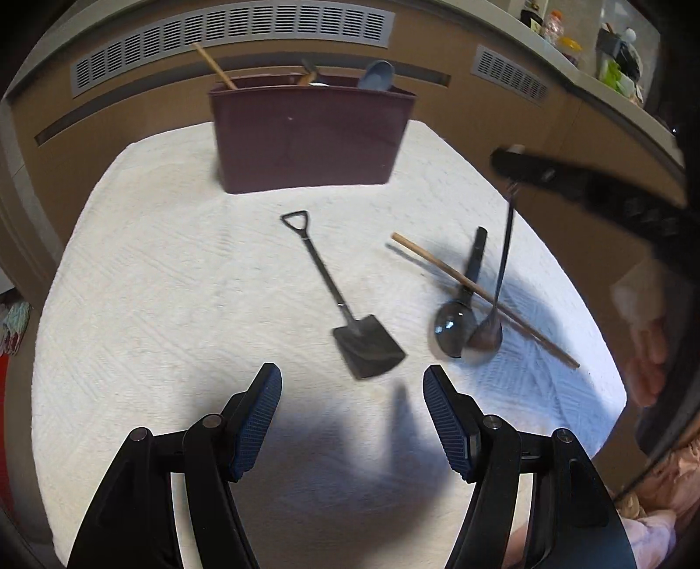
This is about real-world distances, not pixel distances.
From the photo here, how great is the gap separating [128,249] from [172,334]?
4.28 inches

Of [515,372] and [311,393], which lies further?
[515,372]

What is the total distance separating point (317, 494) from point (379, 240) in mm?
186

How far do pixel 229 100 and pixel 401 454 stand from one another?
26.8 cm

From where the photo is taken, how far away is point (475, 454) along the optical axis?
0.206 feet

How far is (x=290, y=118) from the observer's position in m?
0.184

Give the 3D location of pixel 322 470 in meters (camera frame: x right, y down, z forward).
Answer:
(-0.014, 0.088, 0.115)

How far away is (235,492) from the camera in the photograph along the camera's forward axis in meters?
0.100

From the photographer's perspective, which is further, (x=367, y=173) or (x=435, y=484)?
(x=367, y=173)

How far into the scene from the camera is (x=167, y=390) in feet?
0.403

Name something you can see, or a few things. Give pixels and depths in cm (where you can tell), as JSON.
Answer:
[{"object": "thin metal spoon", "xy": [502, 262]}, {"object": "maroon utensil box", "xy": [306, 135], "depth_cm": 20.2}, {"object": "wooden chopstick", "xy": [481, 293], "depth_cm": 19.1}, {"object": "white cloth", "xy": [153, 285], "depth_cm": 16.0}, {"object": "shovel-shaped spoon", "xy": [345, 306], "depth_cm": 17.5}]

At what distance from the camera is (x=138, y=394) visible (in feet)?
0.380

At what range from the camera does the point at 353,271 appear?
0.636ft

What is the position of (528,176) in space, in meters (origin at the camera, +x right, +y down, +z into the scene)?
(0.090, -0.060, 0.104)

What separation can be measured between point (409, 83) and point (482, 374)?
0.520 meters

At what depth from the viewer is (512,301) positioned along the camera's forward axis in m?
0.202

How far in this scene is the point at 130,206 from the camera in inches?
8.02

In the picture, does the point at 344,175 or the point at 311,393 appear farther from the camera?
the point at 344,175
